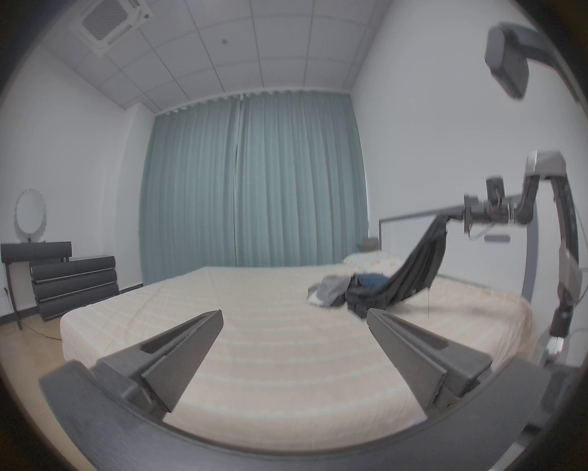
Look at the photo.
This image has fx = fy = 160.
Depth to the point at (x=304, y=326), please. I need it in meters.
0.520 m
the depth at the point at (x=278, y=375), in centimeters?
29.9 cm
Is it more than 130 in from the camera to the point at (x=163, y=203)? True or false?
False
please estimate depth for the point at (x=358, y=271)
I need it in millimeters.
1215 mm
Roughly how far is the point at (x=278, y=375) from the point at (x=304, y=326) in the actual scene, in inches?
9.2 in
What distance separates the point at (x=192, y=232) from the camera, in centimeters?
186.7 cm
